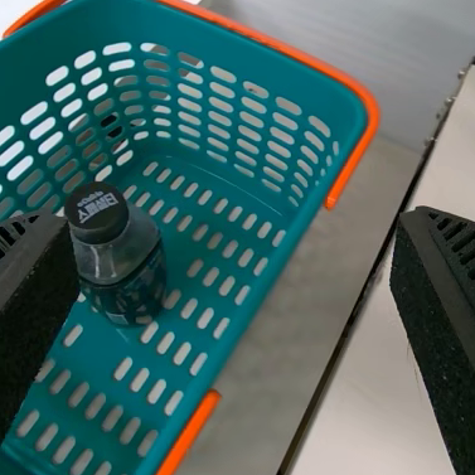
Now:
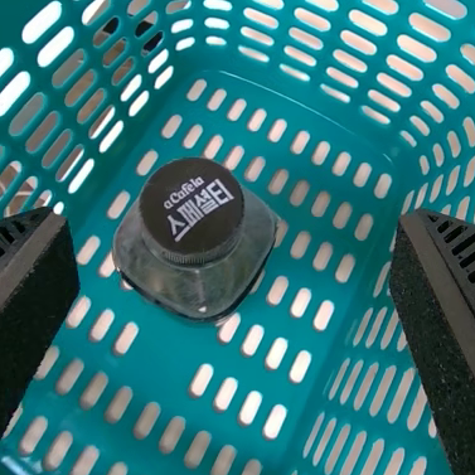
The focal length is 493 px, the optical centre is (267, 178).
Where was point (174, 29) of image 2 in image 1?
[131, 125]
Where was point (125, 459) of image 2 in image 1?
[58, 421]
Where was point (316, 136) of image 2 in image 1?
[233, 202]
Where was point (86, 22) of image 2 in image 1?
[64, 115]
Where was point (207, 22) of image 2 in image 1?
[155, 121]
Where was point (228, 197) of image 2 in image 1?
[115, 202]
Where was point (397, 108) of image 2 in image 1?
[282, 179]
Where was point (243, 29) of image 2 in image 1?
[180, 126]
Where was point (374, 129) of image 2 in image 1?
[273, 196]
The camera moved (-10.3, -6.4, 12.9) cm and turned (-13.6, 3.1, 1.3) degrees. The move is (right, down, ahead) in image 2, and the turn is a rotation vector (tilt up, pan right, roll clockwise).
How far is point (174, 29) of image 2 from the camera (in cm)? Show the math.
Match in image 1: (131, 125)
Lens distortion: small
Without the rotation = (131, 125) rotated by (13.6, -3.1, -1.3) degrees = (90, 3)
Disparity in x = 90 - 174 = -84 px
Pixels from centre = 90 - 267 = -177 px
Depth = (focal length * move right - pixels from centre * move ahead) / disparity = (493 * (-10.3) - (-177) * 12.9) / (-84) = (-5077.9 - (-2283.3)) / (-84) = -2794.6 / (-84) = 33.3 cm
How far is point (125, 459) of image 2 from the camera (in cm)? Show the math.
Match in image 1: (58, 421)
Lens distortion: small
Without the rotation = (58, 421) rotated by (13.6, -3.1, -1.3) degrees = (49, 297)
Disparity in y = 297 - 459 = -162 px
Pixels from centre = 297 - 178 = 119 px
Depth = (focal length * move down - pixels from centre * move ahead) / disparity = (493 * (-6.4) - 119 * 12.9) / (-162) = (-3155.2 - 1535.1) / (-162) = -4690.3 / (-162) = 29.0 cm
